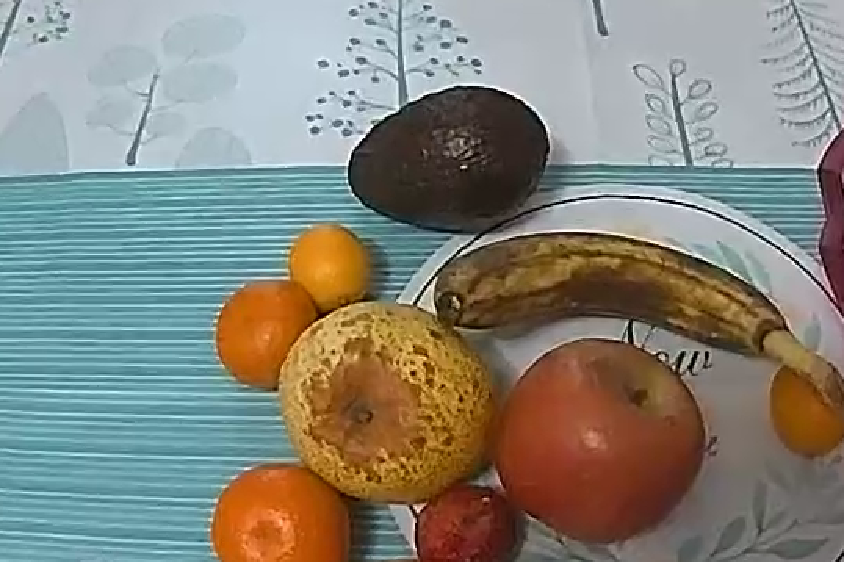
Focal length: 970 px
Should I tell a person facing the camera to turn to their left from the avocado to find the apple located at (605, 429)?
Yes.
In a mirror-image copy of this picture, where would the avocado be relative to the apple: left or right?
Right.
